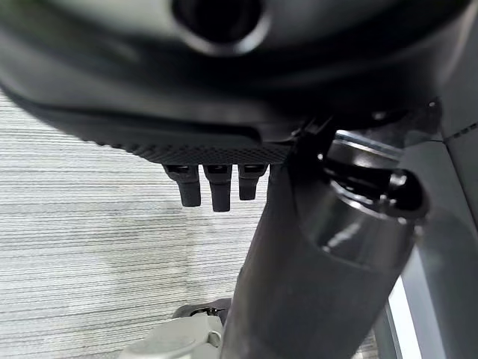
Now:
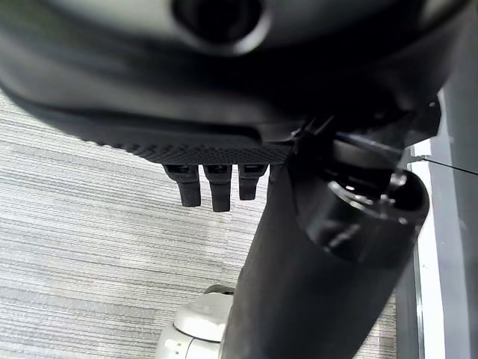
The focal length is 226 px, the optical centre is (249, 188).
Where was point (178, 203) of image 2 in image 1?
[124, 230]
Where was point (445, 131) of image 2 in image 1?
hidden
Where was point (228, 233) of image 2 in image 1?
[185, 249]
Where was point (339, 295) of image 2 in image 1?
on the gripper
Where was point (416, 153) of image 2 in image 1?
hidden
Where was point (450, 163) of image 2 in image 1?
hidden
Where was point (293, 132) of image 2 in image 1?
on the gripper
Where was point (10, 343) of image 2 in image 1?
out of view
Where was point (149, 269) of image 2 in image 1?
[105, 310]
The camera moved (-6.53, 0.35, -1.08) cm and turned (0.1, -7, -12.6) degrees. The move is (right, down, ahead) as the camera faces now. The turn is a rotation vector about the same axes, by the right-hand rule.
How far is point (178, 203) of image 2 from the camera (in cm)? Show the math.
Same point in image 1: (124, 230)
Lens distortion: small
With the camera's turn undone = (124, 230) rotated by (-0.1, 7, 12.6) degrees = (152, 204)
Disparity in x = 152 - 178 = -26 px
Pixels from centre = 152 - 249 = -97 px
Depth = (focal length · move right - pixels from centre · move ahead) / disparity = (226 · (-6.53) - (-97) · (-1.08)) / (-26) = (-1475.78 - 104.76) / (-26) = -1580.54 / (-26) = 60.8 cm
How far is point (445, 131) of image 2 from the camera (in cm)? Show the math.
Same point in image 1: hidden, so can't triangulate
Depth ≈ 59.7 cm
